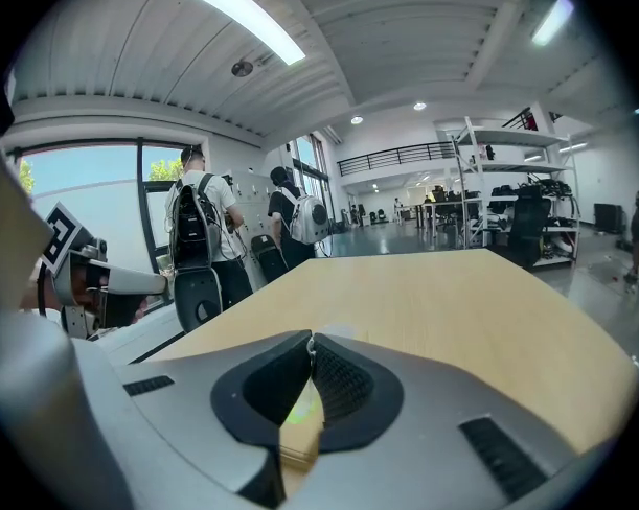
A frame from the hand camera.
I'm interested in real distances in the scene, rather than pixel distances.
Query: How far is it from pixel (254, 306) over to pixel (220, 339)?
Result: 6.4 inches
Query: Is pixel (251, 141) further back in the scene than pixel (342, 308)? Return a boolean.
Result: true
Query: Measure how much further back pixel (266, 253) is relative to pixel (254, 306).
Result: 61.2 inches
